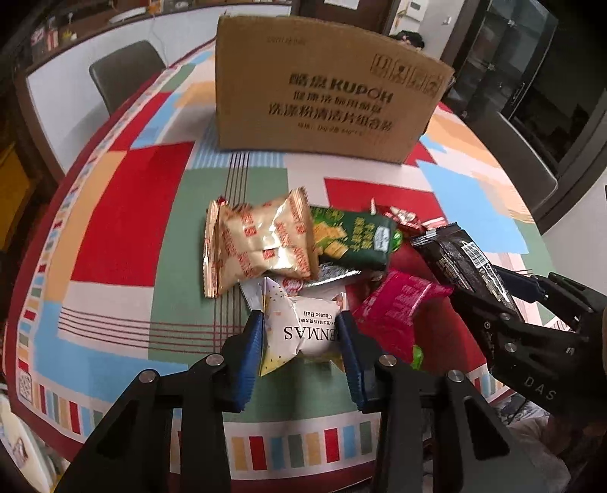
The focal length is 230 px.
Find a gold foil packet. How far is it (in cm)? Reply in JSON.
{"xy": [247, 240], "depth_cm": 13.8}
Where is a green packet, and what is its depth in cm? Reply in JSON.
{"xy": [355, 240], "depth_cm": 16.5}
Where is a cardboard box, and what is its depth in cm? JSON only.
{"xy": [300, 82], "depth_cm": 16.7}
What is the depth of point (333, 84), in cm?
16.9
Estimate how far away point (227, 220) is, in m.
0.14
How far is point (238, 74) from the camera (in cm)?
15.1
